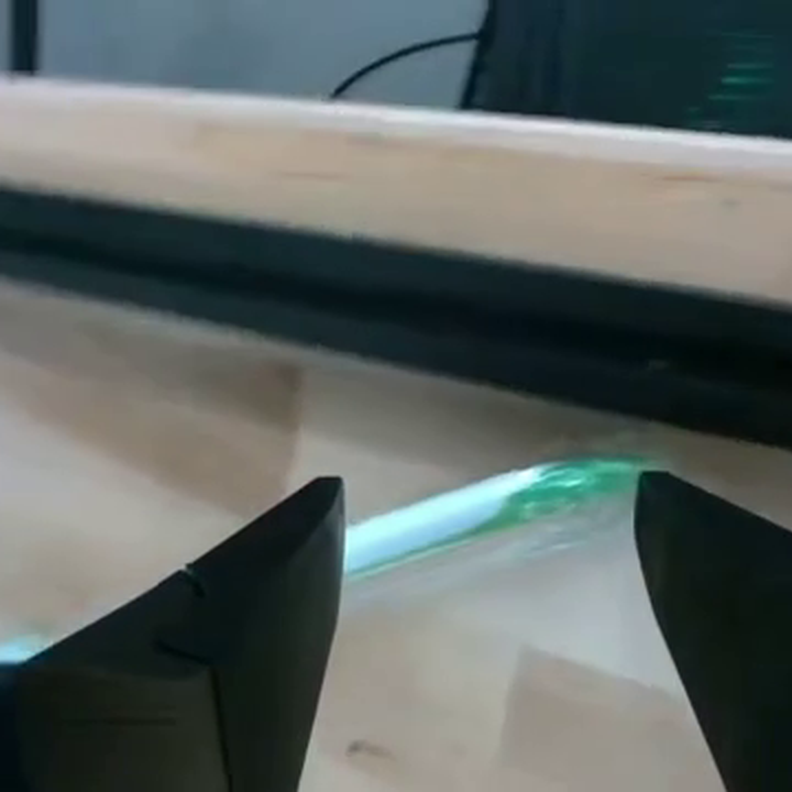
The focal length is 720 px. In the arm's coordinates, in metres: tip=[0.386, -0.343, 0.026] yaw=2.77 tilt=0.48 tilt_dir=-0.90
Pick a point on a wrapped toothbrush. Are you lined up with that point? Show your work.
Wrapped toothbrush: at (463, 518)
Where the gripper would land: (541, 483)
Error right in the picture ≈ -0.014 m
Error up in the picture ≈ -0.008 m
Picture right, in the arm's axes = (cos(yaw), sin(yaw)) = (cos(2.77), sin(2.77)) = (-0.932, 0.363)
Picture up, in the arm's axes = (-sin(yaw), cos(yaw)) = (-0.363, -0.932)
Move = error right * picture right + error up * picture up = -0.014 * (-0.932, 0.363) + (-0.008) * (-0.363, -0.932) = (0.016, 0.002) m
Goal = tip + move = (0.386, -0.343) + (0.016, 0.002) = (0.402, -0.341) m
Distance to move = sqrt(0.016^2 + 0.002^2) = 0.016 m
Lined up (within 0.02 m)? 0.016 < 0.02, so yes
